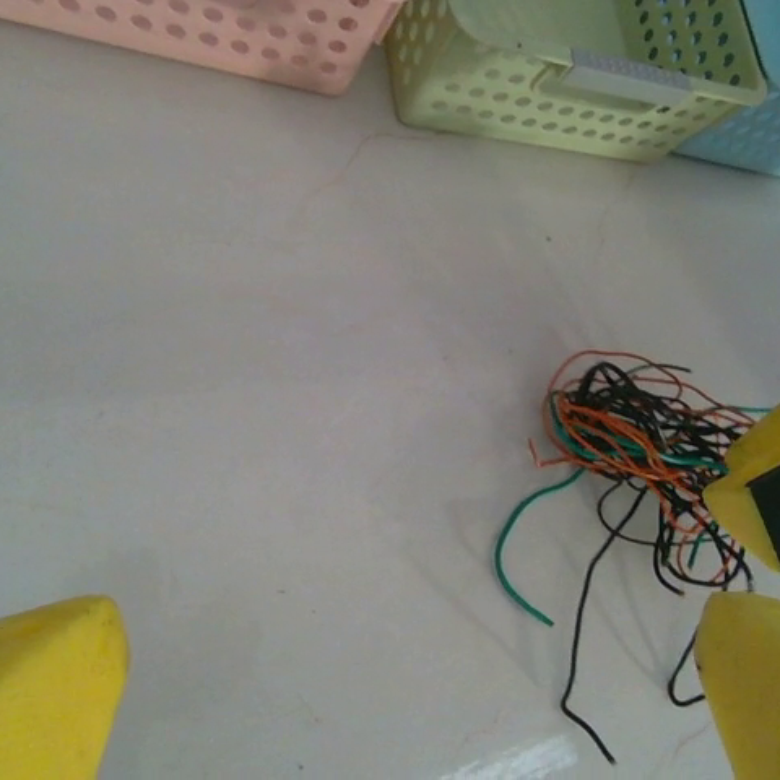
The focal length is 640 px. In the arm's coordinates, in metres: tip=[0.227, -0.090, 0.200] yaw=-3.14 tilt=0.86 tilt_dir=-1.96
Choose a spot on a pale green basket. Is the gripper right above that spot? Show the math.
Pale green basket: pixel (597, 77)
Spot straight below the gripper: (226, 616)
Gap right in the image ≈ 0.146 m
Gap up in the image ≈ 0.249 m
Image right, in the arm's axes = (cos(yaw), sin(yaw)) = (cos(-3.14), sin(-3.14)) = (-1.000, -0.002)
Image up, in the arm's axes = (-sin(yaw), cos(yaw)) = (0.002, -1.000)
Move = gap right × image right + gap up × image up = 0.146 × (-1.000, -0.002) + 0.249 × (0.002, -1.000) = (-0.146, -0.249) m
New position = tip + move = (0.227, -0.090) + (-0.146, -0.249) = (0.081, -0.339) m
Distance to move = √((-0.146)² + (-0.249)²) = 0.289 m
Lined up (within 0.02 m)? 0.289 ≥ 0.02, so no
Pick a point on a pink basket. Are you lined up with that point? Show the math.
Pink basket: pixel (307, 44)
Spot straight below the gripper: (226, 616)
Gap right in the image ≈ 0.011 m
Gap up in the image ≈ 0.257 m
Image right, in the arm's axes = (cos(yaw), sin(yaw)) = (cos(-3.14), sin(-3.14)) = (-1.000, -0.002)
Image up, in the arm's axes = (-sin(yaw), cos(yaw)) = (0.002, -1.000)
Move = gap right × image right + gap up × image up = 0.011 × (-1.000, -0.002) + 0.257 × (0.002, -1.000) = (-0.010, -0.257) m
New position = tip + move = (0.227, -0.090) + (-0.010, -0.257) = (0.217, -0.347) m
Distance to move = √((-0.010)² + (-0.257)²) = 0.257 m
Lined up (within 0.02 m)? 0.257 ≥ 0.02, so no
